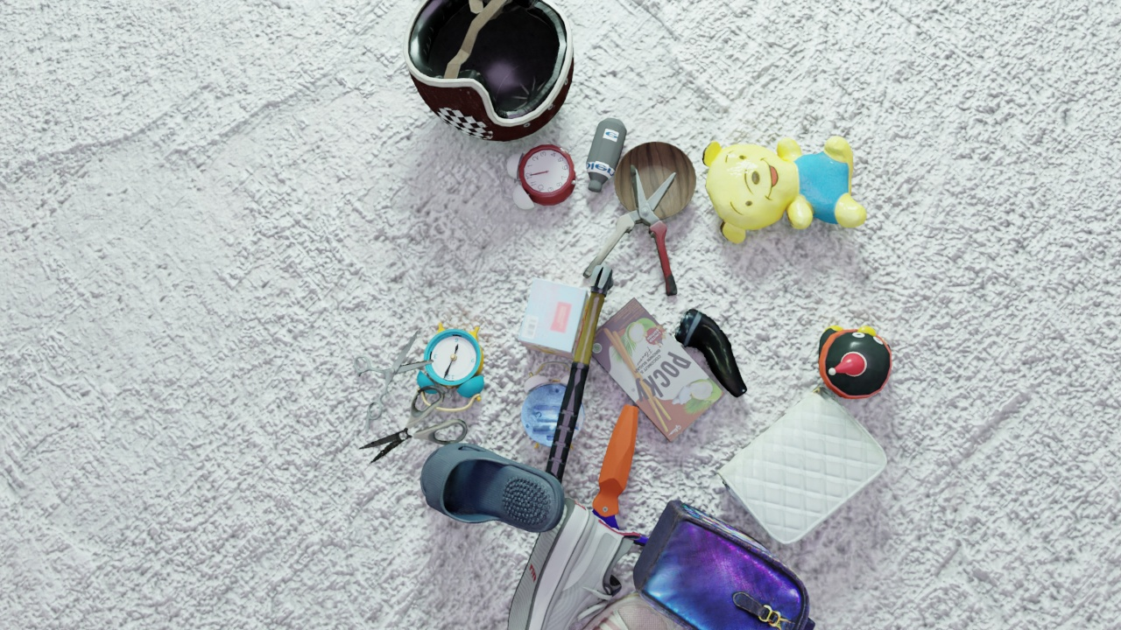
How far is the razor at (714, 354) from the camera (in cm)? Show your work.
Opposite edges: (680, 321), (746, 389)
Physical size across the line of sight ≈ 13.4 cm
Size in the image = √((746 - 680)² + (389 - 321)²) = 95 px
Focal length ≈ 800 px
Distance from the camera = focal length × physical size / size in the image = 800 × 13.4 / 95 = 112.8 cm
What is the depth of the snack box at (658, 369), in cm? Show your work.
Opposite edges: (609, 319), (698, 417)
Physical size across the line of sight ≈ 19.0 cm
Size in the image = √((698 - 609)² + (417 - 319)²) = 132 px
Distance from the camera = focal length × physical size / size in the image = 800 × 19.0 / 132 = 115.2 cm
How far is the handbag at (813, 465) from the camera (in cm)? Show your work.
Opposite edges: (751, 515), (859, 422)
Physical size across the line of sight ≈ 19.3 cm
Size in the image = √((859 - 751)² + (515 - 422)²) = 143 px
Distance from the camera = focal length × physical size / size in the image = 800 × 19.3 / 143 = 108.0 cm
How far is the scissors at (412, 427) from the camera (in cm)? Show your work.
Opposite edges: (360, 449), (467, 423)
Physical size across the line of sight ≈ 15.8 cm
Size in the image = √((467 - 360)² + (449 - 423)²) = 110 px
Distance from the camera = focal length × physical size / size in the image = 800 × 15.8 / 110 = 114.9 cm
